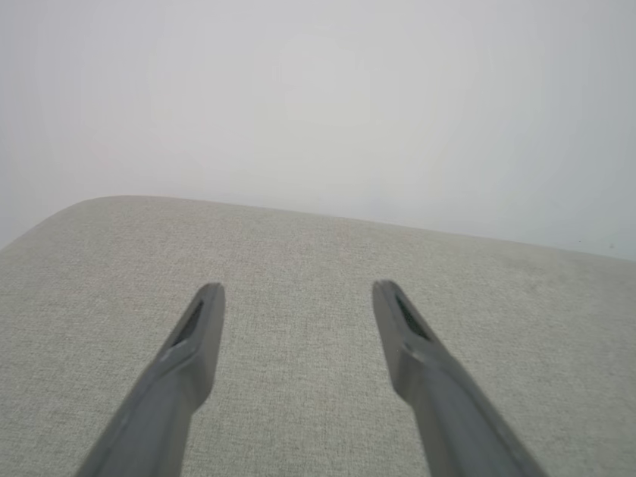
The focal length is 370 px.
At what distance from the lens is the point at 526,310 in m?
0.35

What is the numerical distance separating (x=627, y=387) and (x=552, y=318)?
0.07 meters

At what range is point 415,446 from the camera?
0.23 meters

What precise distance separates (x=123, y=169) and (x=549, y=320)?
651 mm

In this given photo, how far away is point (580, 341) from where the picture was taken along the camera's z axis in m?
0.33

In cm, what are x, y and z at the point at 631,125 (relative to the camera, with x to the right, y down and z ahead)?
(51.9, -18.8, 62.9)

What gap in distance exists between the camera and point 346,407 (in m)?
0.24

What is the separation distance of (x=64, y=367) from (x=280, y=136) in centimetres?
47.0

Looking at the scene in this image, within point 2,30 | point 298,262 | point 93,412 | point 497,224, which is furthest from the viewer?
point 497,224

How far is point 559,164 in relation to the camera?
65.7 centimetres

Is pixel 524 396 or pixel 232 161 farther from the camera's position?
pixel 232 161

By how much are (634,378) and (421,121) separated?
17.54 inches

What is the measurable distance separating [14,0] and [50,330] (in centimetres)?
53.5

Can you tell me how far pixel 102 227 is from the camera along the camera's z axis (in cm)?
41.8

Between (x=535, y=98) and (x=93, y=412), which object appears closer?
(x=93, y=412)

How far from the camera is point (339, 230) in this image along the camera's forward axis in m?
0.47

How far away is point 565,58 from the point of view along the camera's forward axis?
577 mm

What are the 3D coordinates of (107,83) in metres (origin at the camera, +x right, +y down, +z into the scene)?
(-0.334, -0.245, 0.570)

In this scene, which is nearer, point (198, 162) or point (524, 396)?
point (524, 396)

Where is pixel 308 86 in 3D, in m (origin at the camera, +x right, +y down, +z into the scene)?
(-0.015, -0.237, 0.585)

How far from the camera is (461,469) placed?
6.1 centimetres

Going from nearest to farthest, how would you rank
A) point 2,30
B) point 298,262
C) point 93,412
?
point 93,412
point 298,262
point 2,30

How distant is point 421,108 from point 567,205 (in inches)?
13.14
